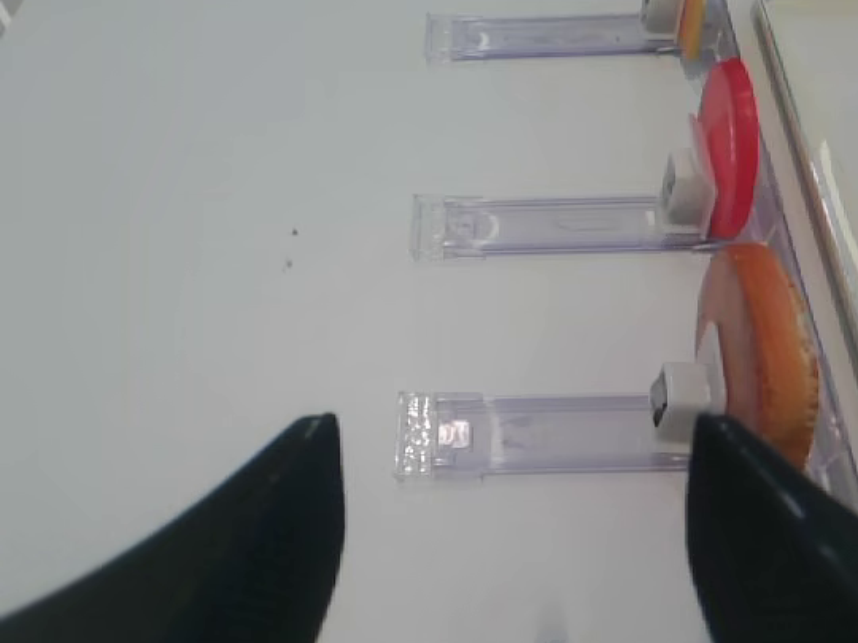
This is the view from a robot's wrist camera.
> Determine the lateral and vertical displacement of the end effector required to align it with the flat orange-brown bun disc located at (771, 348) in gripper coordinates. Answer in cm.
right: 8.1 cm; down: 4.2 cm
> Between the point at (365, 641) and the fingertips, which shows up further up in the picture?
the fingertips
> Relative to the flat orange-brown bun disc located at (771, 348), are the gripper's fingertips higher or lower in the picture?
lower
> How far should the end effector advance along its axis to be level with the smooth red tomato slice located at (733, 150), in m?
0.237 m
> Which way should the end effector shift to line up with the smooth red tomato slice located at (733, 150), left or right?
right
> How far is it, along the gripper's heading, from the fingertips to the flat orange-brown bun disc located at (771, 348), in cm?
11.2 cm
